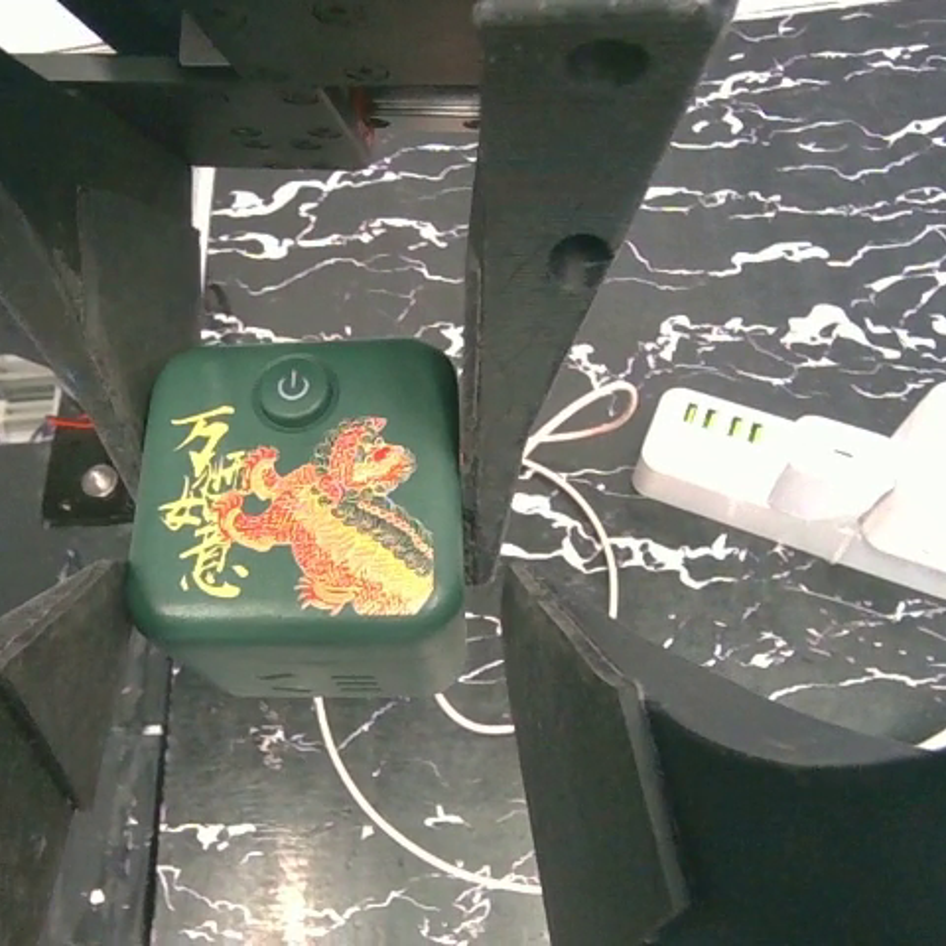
[request] The dark green adapter sideways from the fingers: how far? Use a full sentence.
[reply] The side offset from the fingertips to the dark green adapter works out to 2 mm left.
[request] Does the TCP fall short of the white power strip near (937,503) after 200 mm along its heading? Write 1 for yes and 0 for no.
[reply] 0
[request] The white power strip sits on which side of the fingers, left or right? Use a full sentence.
[reply] For alignment with the white power strip, the direction of travel is right.
